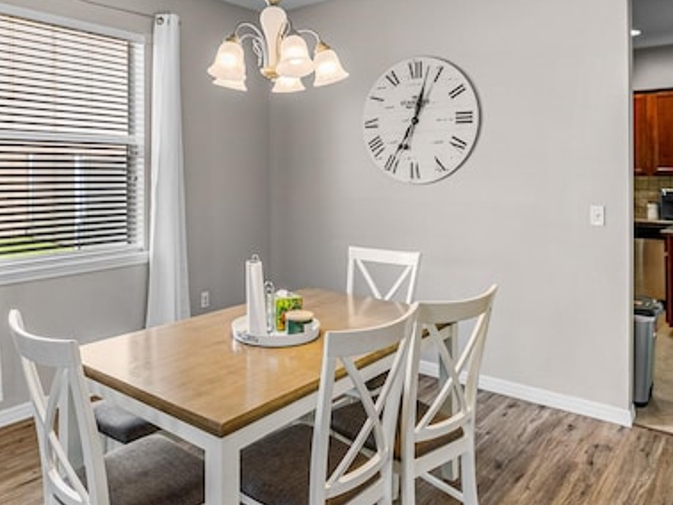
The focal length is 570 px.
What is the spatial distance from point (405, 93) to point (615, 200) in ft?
4.70

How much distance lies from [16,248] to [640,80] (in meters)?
5.96

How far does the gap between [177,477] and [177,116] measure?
8.19ft

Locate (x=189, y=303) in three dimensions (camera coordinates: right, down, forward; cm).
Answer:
(-102, 34, 392)

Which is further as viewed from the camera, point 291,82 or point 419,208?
point 419,208

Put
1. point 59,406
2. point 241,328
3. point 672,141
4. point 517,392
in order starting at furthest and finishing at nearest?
1. point 672,141
2. point 517,392
3. point 241,328
4. point 59,406

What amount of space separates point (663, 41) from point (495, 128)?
3.24 meters

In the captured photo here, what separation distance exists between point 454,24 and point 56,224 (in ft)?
9.06

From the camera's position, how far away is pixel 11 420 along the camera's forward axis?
3.07 m

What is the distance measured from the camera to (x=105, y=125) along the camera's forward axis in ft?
11.1

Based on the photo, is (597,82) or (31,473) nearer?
(31,473)

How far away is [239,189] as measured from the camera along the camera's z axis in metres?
4.35

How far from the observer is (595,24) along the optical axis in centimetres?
317

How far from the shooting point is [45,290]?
3.14 m

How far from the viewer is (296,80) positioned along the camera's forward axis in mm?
2260

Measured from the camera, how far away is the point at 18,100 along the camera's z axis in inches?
115

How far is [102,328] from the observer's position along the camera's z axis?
3471mm

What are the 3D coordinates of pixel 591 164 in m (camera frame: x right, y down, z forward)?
(1.39, -0.50, 3.28)

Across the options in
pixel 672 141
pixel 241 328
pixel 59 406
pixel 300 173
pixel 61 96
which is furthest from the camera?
pixel 672 141

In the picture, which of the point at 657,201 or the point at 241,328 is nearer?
the point at 241,328

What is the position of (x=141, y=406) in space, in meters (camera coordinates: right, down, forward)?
(-0.56, 0.44, 1.65)

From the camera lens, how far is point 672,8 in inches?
173

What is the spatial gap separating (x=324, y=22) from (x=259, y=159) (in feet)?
3.86
